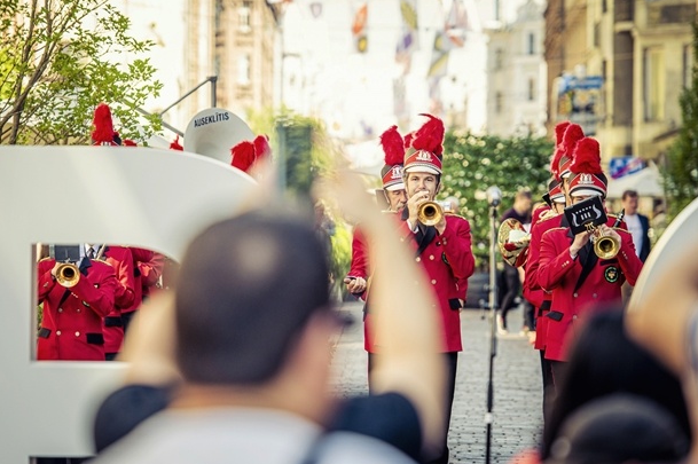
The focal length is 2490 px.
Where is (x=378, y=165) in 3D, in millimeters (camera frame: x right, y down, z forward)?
(221, -494, 18511)

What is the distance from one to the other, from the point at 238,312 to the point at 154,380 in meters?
0.93

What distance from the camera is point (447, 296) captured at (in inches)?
535

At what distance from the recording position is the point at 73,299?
42.2 feet

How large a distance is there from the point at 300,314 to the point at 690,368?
0.88 metres

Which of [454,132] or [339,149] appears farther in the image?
[454,132]

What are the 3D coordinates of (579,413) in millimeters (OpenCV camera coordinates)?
(397, 312, 4298)

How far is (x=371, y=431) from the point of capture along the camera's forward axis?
14.0 ft

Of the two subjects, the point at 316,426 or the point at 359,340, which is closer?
the point at 316,426

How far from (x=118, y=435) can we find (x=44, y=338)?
8275mm

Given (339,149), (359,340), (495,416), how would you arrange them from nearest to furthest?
(339,149) → (495,416) → (359,340)

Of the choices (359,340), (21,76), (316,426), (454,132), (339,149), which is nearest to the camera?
(316,426)

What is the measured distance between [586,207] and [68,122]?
15.1 ft

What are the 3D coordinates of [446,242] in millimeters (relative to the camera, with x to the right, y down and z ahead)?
(527, 56, 13469)

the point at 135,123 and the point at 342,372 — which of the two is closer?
the point at 135,123

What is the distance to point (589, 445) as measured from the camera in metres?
3.99

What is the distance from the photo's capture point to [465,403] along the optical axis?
21.0 meters

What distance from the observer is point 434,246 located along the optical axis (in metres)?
13.5

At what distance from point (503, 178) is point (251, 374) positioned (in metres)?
52.3

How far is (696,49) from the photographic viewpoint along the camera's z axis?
50.8 m

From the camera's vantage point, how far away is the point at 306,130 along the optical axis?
6.98 metres

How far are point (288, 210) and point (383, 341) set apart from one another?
72 centimetres

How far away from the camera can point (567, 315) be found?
13590mm
